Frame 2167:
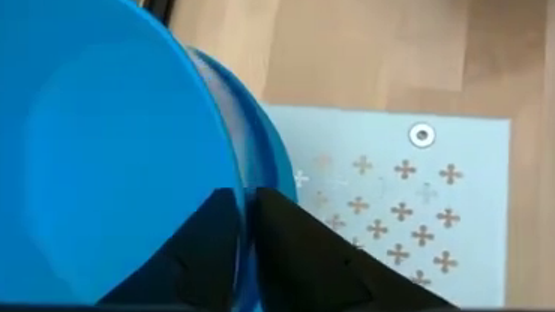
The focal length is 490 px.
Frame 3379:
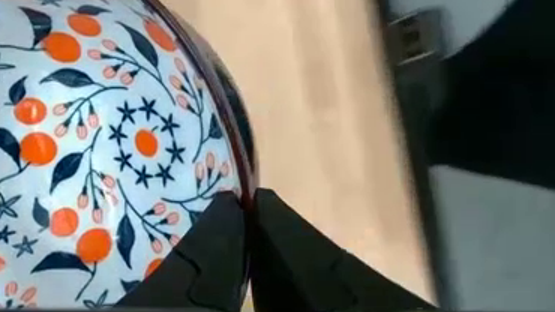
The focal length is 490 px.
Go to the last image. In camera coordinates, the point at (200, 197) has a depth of 14.4 centimeters.
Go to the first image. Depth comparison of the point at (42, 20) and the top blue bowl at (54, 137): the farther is the top blue bowl at (54, 137).
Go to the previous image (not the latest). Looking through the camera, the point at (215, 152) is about 13.4 centimeters away.
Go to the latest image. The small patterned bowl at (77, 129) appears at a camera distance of 15.8 centimeters.
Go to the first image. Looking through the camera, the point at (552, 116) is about 34.5 centimeters away.
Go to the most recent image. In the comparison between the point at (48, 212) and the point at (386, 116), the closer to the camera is the point at (48, 212).
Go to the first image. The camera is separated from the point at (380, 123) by 20.6 centimeters.
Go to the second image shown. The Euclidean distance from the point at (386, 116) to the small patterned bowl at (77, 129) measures 39.9 centimeters.
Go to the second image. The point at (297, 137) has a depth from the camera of 46.4 centimeters.
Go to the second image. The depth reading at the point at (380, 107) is 51.2 centimeters.
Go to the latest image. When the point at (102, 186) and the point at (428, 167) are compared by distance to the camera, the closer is the point at (102, 186).
